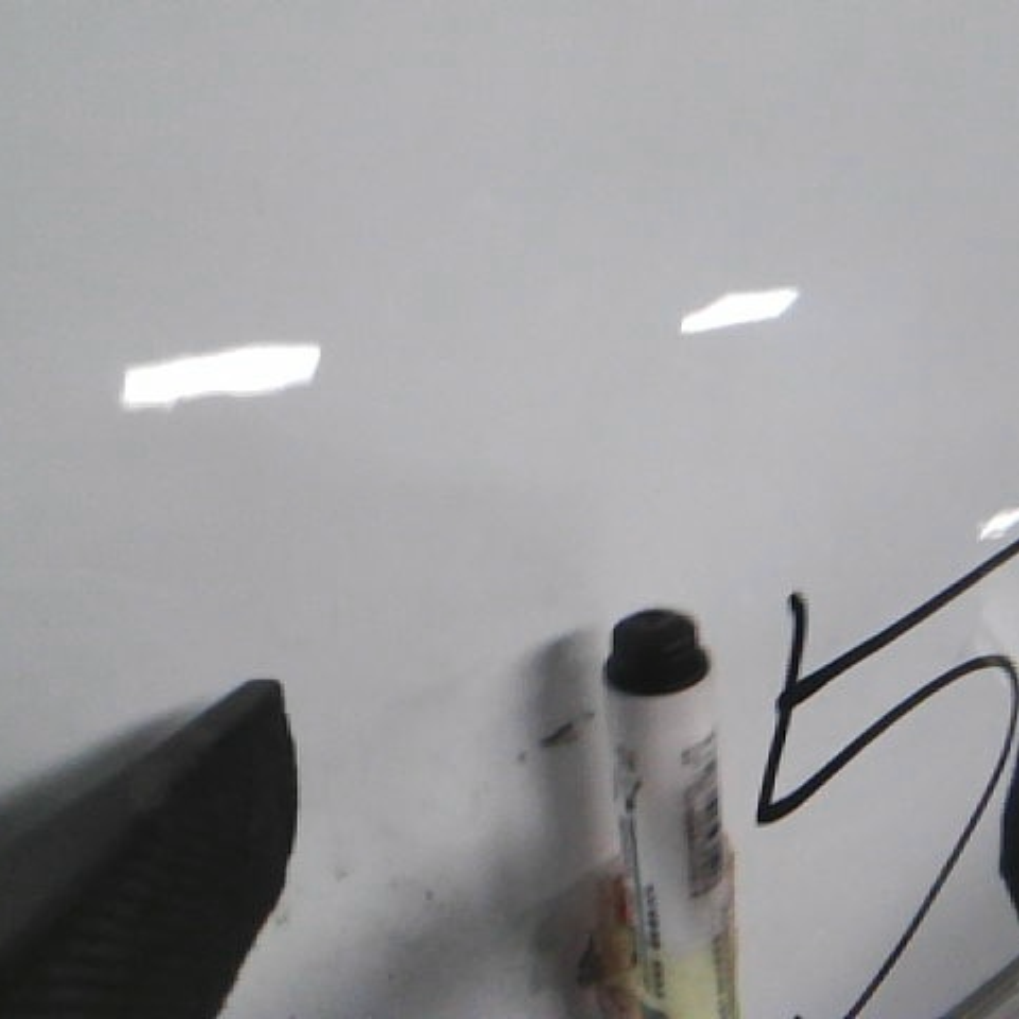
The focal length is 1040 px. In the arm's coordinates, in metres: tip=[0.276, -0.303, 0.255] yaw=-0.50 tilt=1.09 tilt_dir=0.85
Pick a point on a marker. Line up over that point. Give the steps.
Marker: pixel (671, 807)
Where the gripper would land: (462, 942)
Error right in the picture ≈ 0.023 m
Error up in the picture ≈ 0.015 m
Picture right, in the arm's axes = (cos(yaw), sin(yaw)) = (cos(-0.50), sin(-0.50)) = (0.878, -0.479)
Picture up, in the arm's axes = (-sin(yaw), cos(yaw)) = (0.479, 0.878)
Move = error right * picture right + error up * picture up = 0.023 * (0.878, -0.479) + 0.015 * (0.479, 0.878) = (0.027, 0.002) m
New position = tip + move = (0.276, -0.303) + (0.027, 0.002) = (0.303, -0.301) m
Distance to move = sqrt(0.027^2 + 0.002^2) = 0.027 m
Lined up to begin with (within 0.02 m)? 0.027 >= 0.02, so no
